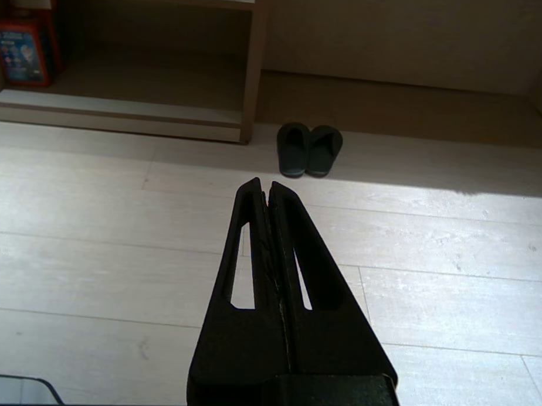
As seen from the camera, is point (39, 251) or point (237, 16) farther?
point (237, 16)

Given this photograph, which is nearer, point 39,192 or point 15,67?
point 39,192

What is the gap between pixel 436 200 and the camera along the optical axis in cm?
114.9

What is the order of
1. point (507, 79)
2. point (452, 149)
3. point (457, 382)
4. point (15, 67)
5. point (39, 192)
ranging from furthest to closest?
point (507, 79)
point (452, 149)
point (15, 67)
point (39, 192)
point (457, 382)

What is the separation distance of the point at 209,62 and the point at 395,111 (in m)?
0.732

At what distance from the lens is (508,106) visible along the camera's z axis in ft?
5.302

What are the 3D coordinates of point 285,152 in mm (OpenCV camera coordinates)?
(40, -160, 1188)

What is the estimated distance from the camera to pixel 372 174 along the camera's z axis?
46.99 inches

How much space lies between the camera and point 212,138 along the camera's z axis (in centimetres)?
119.4

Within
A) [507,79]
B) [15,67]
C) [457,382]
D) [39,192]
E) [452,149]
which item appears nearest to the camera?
[457,382]

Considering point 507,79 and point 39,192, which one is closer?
point 39,192

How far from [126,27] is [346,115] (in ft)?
2.967

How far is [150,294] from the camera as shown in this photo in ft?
2.604

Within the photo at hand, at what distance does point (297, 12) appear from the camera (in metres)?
1.435

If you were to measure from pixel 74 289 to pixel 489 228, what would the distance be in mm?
1080

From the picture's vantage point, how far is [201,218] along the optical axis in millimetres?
969

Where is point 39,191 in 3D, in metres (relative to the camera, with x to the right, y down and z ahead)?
(-0.613, -0.030, 0.943)

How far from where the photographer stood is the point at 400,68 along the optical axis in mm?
1598

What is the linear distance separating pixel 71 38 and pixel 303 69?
3.074 ft

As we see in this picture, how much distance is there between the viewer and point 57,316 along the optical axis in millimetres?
723

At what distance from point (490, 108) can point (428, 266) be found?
0.959m

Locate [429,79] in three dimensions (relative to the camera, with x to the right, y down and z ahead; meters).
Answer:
(0.652, -0.515, 1.629)

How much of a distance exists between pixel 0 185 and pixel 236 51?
0.971 meters
